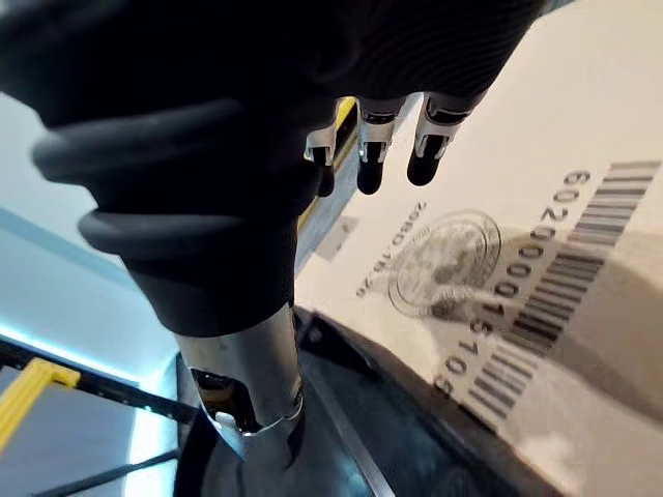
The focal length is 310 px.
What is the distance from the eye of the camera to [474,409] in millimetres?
132

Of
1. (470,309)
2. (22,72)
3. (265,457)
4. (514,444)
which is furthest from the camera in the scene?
(470,309)

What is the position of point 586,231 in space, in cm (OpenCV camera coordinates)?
(10.7, -1.1, 12.7)

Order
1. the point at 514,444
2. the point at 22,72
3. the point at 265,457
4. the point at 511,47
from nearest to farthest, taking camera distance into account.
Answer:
the point at 22,72 → the point at 511,47 → the point at 265,457 → the point at 514,444

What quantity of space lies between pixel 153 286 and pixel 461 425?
129mm

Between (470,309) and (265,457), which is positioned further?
(470,309)

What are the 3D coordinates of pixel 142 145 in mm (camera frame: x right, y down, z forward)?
(-26, -17, 46)

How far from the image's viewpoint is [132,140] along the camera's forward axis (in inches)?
1.80

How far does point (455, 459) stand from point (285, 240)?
9.2 centimetres

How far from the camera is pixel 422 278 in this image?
0.613 feet

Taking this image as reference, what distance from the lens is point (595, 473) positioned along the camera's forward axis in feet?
0.31

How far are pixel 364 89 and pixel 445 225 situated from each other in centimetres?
14.3

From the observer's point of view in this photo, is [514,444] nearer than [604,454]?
No

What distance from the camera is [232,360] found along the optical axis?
2.89 inches

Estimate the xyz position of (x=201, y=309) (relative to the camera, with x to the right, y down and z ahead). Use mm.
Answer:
(-25, 10, 64)

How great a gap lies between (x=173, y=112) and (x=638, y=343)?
0.471ft

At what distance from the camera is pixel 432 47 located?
60 millimetres

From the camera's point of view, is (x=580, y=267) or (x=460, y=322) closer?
(x=580, y=267)

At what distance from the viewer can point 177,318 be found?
66 mm

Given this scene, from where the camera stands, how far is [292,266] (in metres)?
0.07

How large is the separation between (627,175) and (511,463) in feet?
0.39

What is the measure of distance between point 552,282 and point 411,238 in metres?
0.09

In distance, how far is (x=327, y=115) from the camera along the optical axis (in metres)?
0.06
